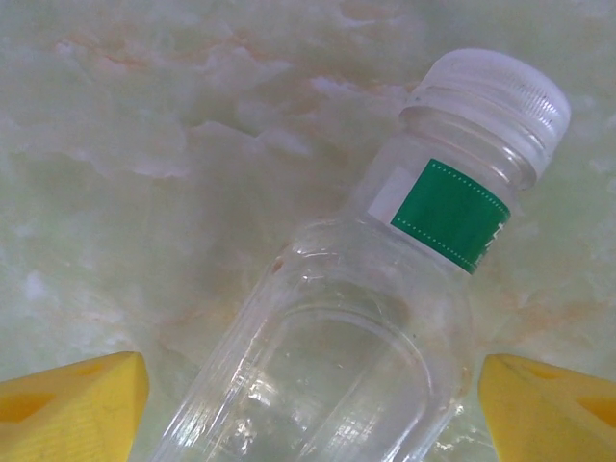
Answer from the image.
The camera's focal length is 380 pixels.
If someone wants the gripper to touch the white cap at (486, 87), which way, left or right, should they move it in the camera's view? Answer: right
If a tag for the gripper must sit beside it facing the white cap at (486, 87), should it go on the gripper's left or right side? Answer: right
